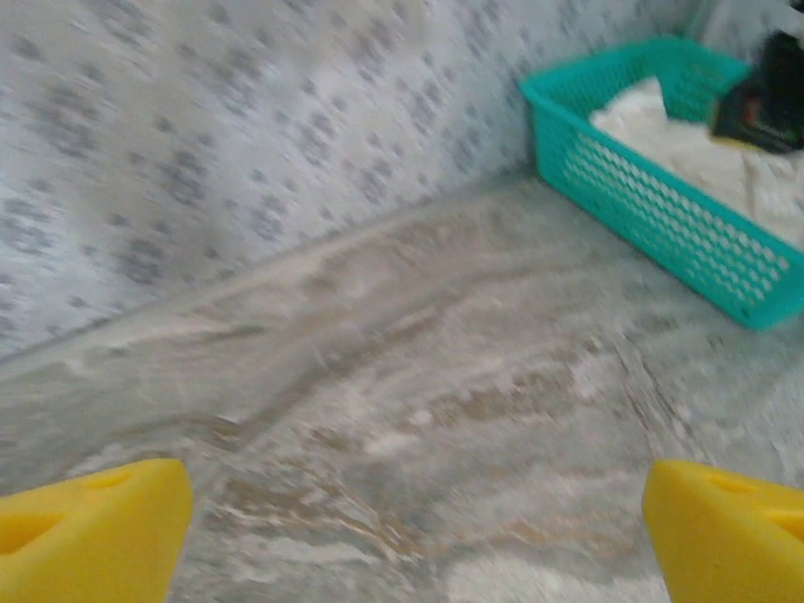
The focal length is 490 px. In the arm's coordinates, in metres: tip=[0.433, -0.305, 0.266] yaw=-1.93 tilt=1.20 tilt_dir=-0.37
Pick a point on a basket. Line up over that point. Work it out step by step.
Basket: pixel (653, 189)
Going straight down, the gripper lands: below the image
Offset right in the image ≈ 0.212 m
Offset up in the image ≈ 0.325 m
Image right, in the arm's axes = (cos(yaw), sin(yaw)) = (cos(-1.93), sin(-1.93)) = (-0.352, -0.936)
Image up, in the arm's axes = (-sin(yaw), cos(yaw)) = (0.936, -0.352)
Move = offset right · image right + offset up · image up = 0.212 · (-0.352, -0.936) + 0.325 · (0.936, -0.352) = (0.230, -0.313) m
Target = tip + move = (0.433, -0.305) + (0.230, -0.313) = (0.663, -0.618) m
Distance to move = √(0.230² + (-0.313)²) = 0.388 m
Lined up already (within 0.02 m)? 0.388 ≥ 0.02, so no
